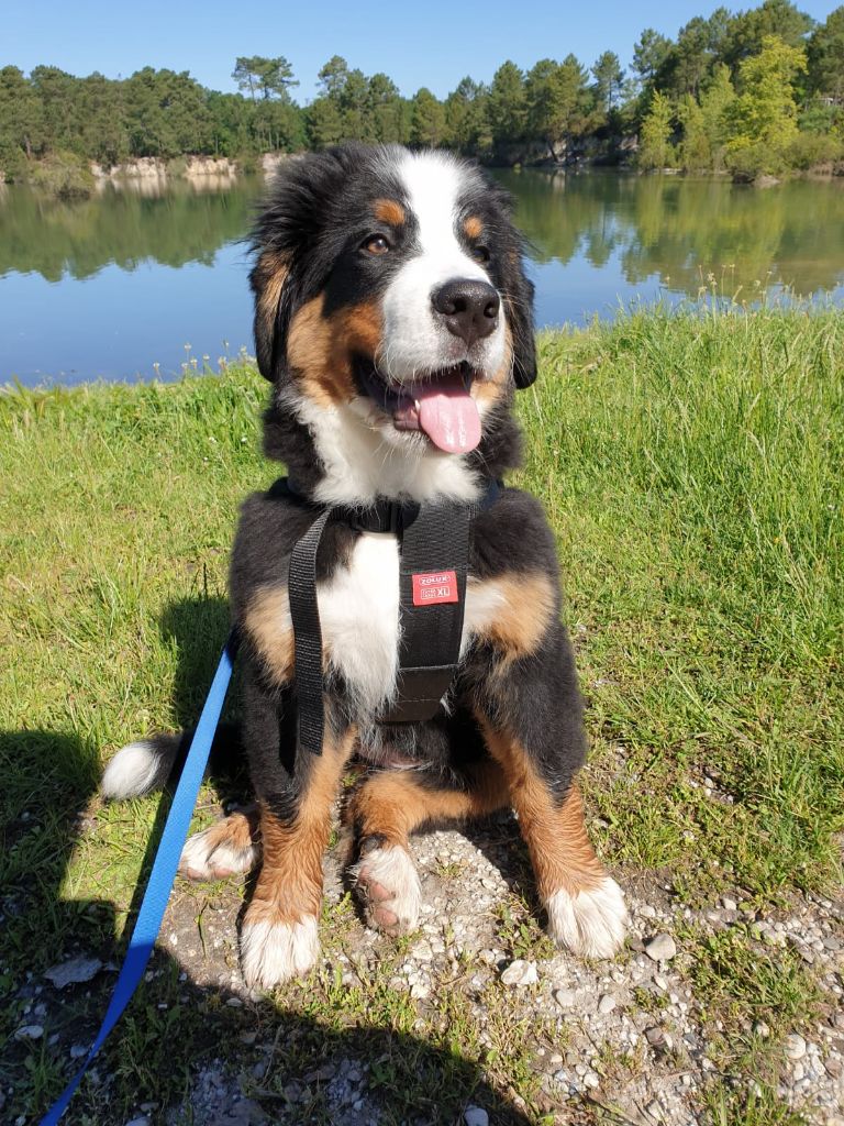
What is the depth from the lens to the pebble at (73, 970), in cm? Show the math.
Opposite edges: (44, 978), (102, 963)
Real size across the line of sight ≈ 4.4 cm
Apparent size = sqrt((102 - 44)^2 + (978 - 963)^2) = 60 px
Focal length ≈ 780 px
Distance from the camera = focal length * real size / apparent size = 780 * 4.4 / 60 = 57.2 cm
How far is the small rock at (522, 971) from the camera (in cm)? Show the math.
Opposite edges: (500, 978), (539, 978)
Real size across the line of sight ≈ 2.8 cm
Apparent size = 539 - 500 = 39 px
Distance from the camera = focal length * real size / apparent size = 780 * 2.8 / 39 = 56.0 cm
